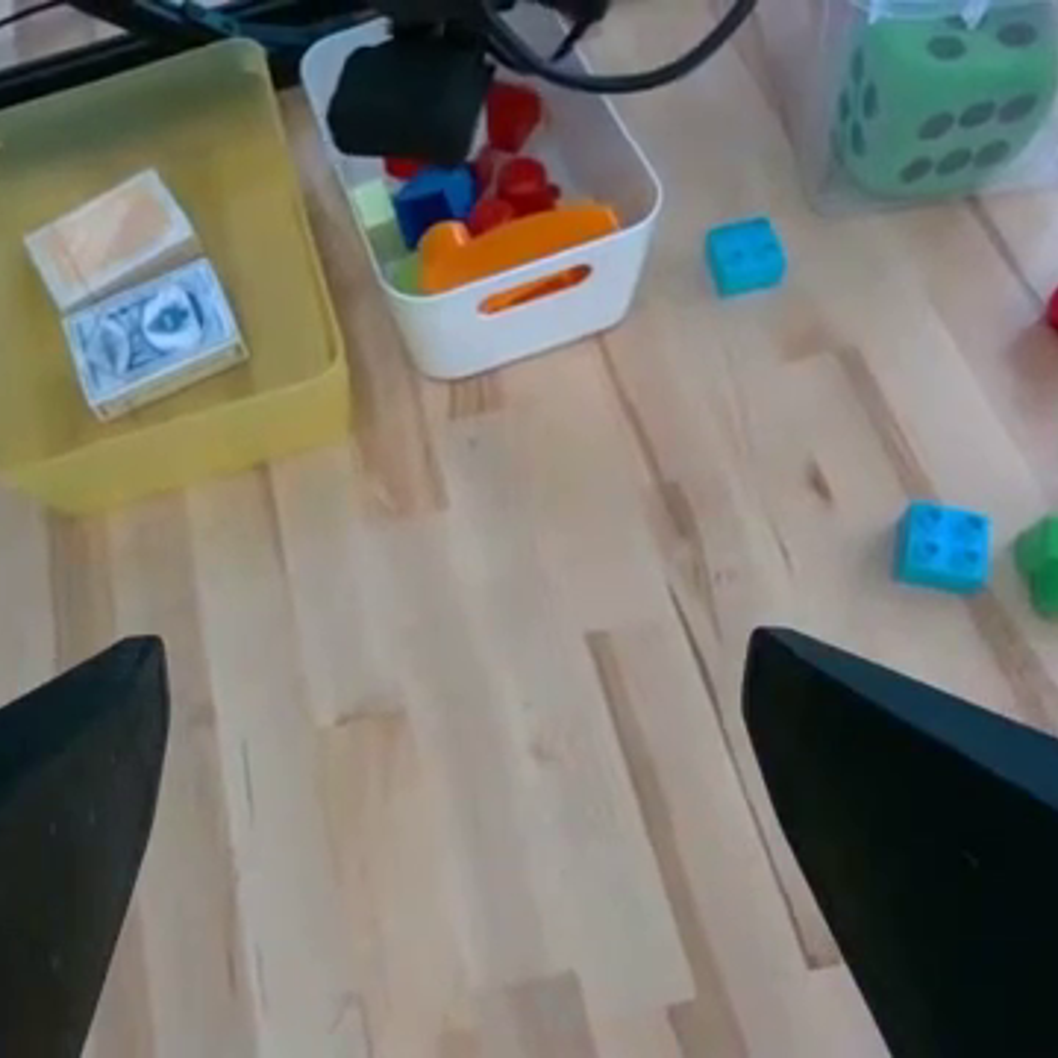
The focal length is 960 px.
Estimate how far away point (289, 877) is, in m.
0.417
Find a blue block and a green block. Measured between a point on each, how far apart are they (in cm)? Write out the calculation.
Blue block: at (938, 530), depth ~ 41.4 cm
Green block: at (953, 86), depth ~ 44.0 cm
Difference in the image plane ~ 20.7 cm
Depth difference = 44.0 - 41.4 = 2.6 cm
Distance = sqrt(difference in the image plane**2 + depth difference**2) = sqrt(20.7**2 + 2.6**2) = 20.9 cm
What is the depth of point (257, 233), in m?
0.571
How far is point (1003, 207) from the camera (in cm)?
50.3
